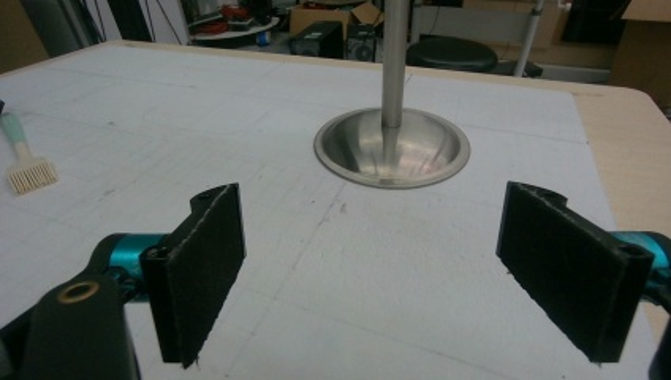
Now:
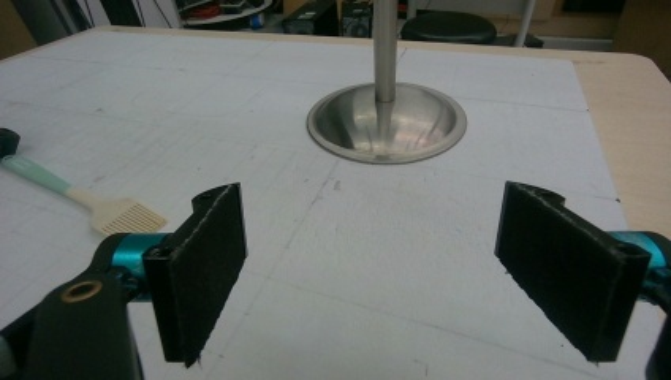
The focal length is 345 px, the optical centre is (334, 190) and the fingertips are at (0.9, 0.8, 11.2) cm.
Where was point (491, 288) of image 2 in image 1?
[494, 316]
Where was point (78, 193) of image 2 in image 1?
[88, 206]
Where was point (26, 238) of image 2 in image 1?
[35, 249]
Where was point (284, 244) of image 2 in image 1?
[290, 265]
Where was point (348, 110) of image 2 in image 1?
[355, 133]
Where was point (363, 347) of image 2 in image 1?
[366, 371]
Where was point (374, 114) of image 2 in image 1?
[380, 139]
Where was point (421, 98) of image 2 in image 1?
[426, 125]
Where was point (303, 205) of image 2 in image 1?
[309, 226]
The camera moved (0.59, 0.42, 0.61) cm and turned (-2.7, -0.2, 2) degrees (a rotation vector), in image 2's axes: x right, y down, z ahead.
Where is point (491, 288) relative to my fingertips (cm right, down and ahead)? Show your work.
Match in image 1: (494, 316)
Lens distortion: small
Without the rotation = (494, 316) rotated by (2.7, 0.2, -2) degrees = (497, 293)
Disparity in x = 497 − 491 = 6 px, too small to triangulate
Depth ≈ 18.3 cm
Right of the camera = (x − centre x) × depth ÷ focal length = (491 − 334) × 18.3 ÷ 345 = 8.3 cm
Down from the camera = (y − centre y) × depth ÷ focal length = (288 − 190) × 18.3 ÷ 345 = 5.2 cm
Offset = (right, down, depth) − fingertips = (8.3, 5.2, 18.3) − (0.9, 0.8, 11.2) = (7.4, 4.4, 7.1) cm
Is that point where the fingertips would close? no
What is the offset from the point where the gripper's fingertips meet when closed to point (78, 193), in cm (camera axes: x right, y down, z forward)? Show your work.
Match in image 1: (88, 206)
Lens distortion: small
Without the rotation = (88, 206) rotated by (2.7, 0.2, -2) degrees = (91, 198)
Disparity in x = 91 − 78 = 13 px
Pixels from centre = 91 − 334 = -243 px
Depth = (focal length × move right − pixels from centre × move ahead) ÷ disparity = (345 × 0.59 − (-243) × 0.61) ÷ 13 = (203.55 − (-148.23)) ÷ 13 = 351.78 ÷ 13 = 27.1 cm
Right of the camera ≈ -20.4 cm
Down from the camera ≈ 0.3 cm
Offset = (right, down, depth) − fingertips = (-20.4, 0.3, 27.1) − (0.9, 0.8, 11.2) = (-21.3, -0.5, 15.9) cm
Is that point where the fingertips would close? no
